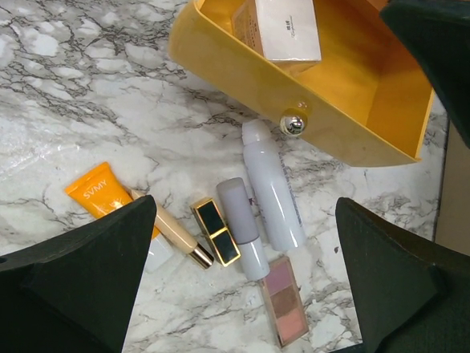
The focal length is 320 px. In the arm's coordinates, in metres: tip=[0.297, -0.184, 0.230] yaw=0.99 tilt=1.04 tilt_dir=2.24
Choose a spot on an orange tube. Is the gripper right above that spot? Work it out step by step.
Orange tube: pixel (100, 194)
Going straight down, the gripper lands at: (160, 197)
Gap right in the image ~ -0.058 m
Gap up in the image ~ 0.003 m
Image right, in the arm's axes = (cos(yaw), sin(yaw)) = (cos(0.99), sin(0.99)) = (0.549, 0.836)
Image up, in the arm's axes = (-sin(yaw), cos(yaw)) = (-0.836, 0.549)
Move = gap right * image right + gap up * image up = -0.058 * (0.549, 0.836) + 0.003 * (-0.836, 0.549) = (-0.034, -0.047) m
Goal = tip + move = (0.297, -0.184) + (-0.034, -0.047) = (0.263, -0.231) m
Distance to move = sqrt((-0.034)**2 + (-0.047)**2) = 0.058 m
Lined up (within 0.02 m)? 0.058 >= 0.02, so no
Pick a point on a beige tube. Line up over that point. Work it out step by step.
Beige tube: pixel (176, 234)
Going straight down, the gripper lands at: (160, 197)
Gap right in the image ~ 0.014 m
Gap up in the image ~ -0.038 m
Image right, in the arm's axes = (cos(yaw), sin(yaw)) = (cos(0.99), sin(0.99)) = (0.549, 0.836)
Image up, in the arm's axes = (-sin(yaw), cos(yaw)) = (-0.836, 0.549)
Move = gap right * image right + gap up * image up = 0.014 * (0.549, 0.836) + (-0.038) * (-0.836, 0.549) = (0.039, -0.009) m
Goal = tip + move = (0.297, -0.184) + (0.039, -0.009) = (0.336, -0.193) m
Distance to move = sqrt(0.039**2 + (-0.009)**2) = 0.040 m
Lined up before moving (within 0.02 m)? 0.040 >= 0.02, so no
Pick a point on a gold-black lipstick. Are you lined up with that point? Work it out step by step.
Gold-black lipstick: pixel (216, 231)
Going straight down, the gripper lands at: (160, 197)
Gap right in the image ~ 0.057 m
Gap up in the image ~ -0.037 m
Image right, in the arm's axes = (cos(yaw), sin(yaw)) = (cos(0.99), sin(0.99)) = (0.549, 0.836)
Image up, in the arm's axes = (-sin(yaw), cos(yaw)) = (-0.836, 0.549)
Move = gap right * image right + gap up * image up = 0.057 * (0.549, 0.836) + (-0.037) * (-0.836, 0.549) = (0.062, 0.027) m
Goal = tip + move = (0.297, -0.184) + (0.062, 0.027) = (0.359, -0.157) m
Distance to move = sqrt(0.062**2 + 0.027**2) = 0.068 m
Lined up (within 0.02 m)? 0.068 >= 0.02, so no
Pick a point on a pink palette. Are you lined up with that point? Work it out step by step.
Pink palette: pixel (285, 298)
Going straight down, the gripper lands at: (160, 197)
Gap right in the image ~ 0.155 m
Gap up in the image ~ -0.128 m
Image right, in the arm's axes = (cos(yaw), sin(yaw)) = (cos(0.99), sin(0.99)) = (0.549, 0.836)
Image up, in the arm's axes = (-sin(yaw), cos(yaw)) = (-0.836, 0.549)
Move = gap right * image right + gap up * image up = 0.155 * (0.549, 0.836) + (-0.128) * (-0.836, 0.549) = (0.192, 0.059) m
Goal = tip + move = (0.297, -0.184) + (0.192, 0.059) = (0.489, -0.125) m
Distance to move = sqrt(0.192**2 + 0.059**2) = 0.201 m
Lined up (within 0.02 m)? 0.201 >= 0.02, so no
